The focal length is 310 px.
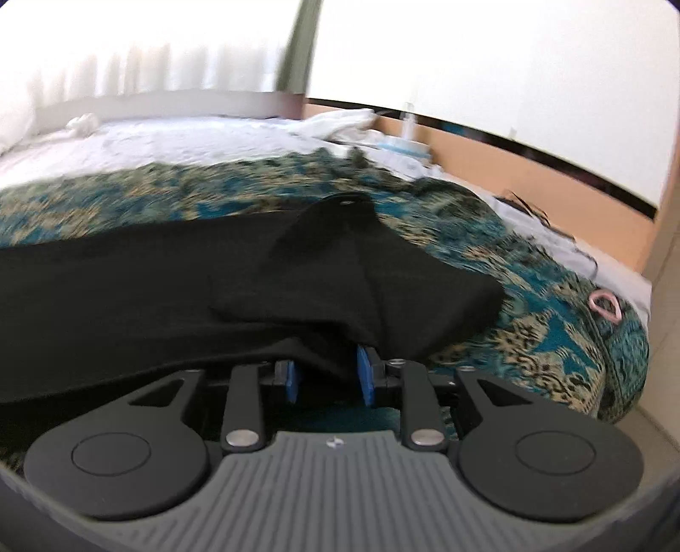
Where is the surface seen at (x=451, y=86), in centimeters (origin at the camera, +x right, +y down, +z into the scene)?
(32.0, -50.9, 73.5)

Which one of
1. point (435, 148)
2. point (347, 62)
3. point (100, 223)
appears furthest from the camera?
point (347, 62)

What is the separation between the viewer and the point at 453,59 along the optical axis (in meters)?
0.704

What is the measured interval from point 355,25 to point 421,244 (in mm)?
1196

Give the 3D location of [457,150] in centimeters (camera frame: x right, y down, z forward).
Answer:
(32.9, -32.6, 77.5)

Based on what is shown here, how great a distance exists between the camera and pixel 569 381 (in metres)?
0.160

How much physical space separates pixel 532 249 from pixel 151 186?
0.513 meters

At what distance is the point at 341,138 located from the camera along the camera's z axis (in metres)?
0.879

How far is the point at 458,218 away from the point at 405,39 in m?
0.819

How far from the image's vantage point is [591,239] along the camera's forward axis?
502 mm

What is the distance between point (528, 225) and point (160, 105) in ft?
5.184

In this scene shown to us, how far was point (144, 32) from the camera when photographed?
3.218 feet

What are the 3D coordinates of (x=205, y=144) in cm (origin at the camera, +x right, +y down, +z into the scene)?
(-31.6, -30.6, 68.4)

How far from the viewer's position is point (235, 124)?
1114 mm

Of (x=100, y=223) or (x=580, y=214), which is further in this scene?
(x=580, y=214)

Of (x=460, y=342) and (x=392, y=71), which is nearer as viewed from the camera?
(x=460, y=342)

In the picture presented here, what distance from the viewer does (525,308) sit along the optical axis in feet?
0.741

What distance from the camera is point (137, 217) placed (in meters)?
0.292

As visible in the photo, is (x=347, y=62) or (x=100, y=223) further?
(x=347, y=62)

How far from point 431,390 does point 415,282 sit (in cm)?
12.1

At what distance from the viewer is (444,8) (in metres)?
0.666

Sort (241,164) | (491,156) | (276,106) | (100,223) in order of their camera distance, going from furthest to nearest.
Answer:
(276,106)
(491,156)
(241,164)
(100,223)

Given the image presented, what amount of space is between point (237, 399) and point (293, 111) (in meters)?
1.726
